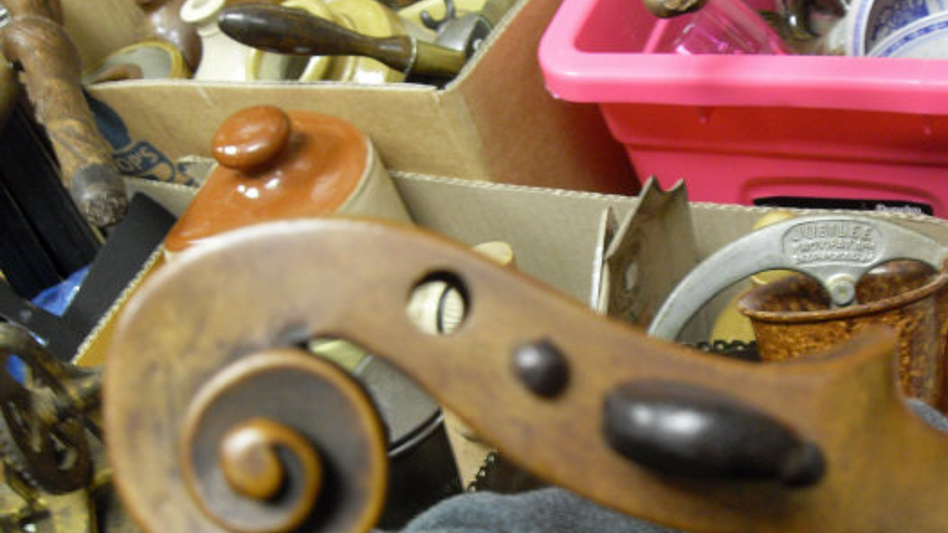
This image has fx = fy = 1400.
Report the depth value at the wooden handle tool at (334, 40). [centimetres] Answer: About 103.3 cm.
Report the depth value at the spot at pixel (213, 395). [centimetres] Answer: About 48.1 cm.
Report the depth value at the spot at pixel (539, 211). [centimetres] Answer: About 104.4 cm.
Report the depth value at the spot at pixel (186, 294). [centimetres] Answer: About 48.7 cm.
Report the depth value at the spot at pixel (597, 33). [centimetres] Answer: About 101.3 cm.
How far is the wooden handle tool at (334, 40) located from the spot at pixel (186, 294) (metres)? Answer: About 0.591 m.
